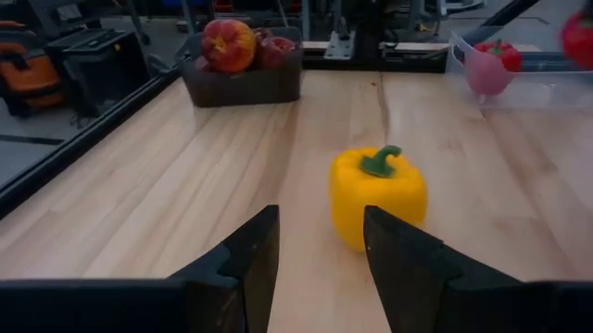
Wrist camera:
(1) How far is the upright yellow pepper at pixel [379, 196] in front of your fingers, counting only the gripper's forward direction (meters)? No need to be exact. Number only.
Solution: 0.09
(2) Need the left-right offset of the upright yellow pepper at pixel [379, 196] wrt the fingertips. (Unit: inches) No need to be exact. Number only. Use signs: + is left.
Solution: -2
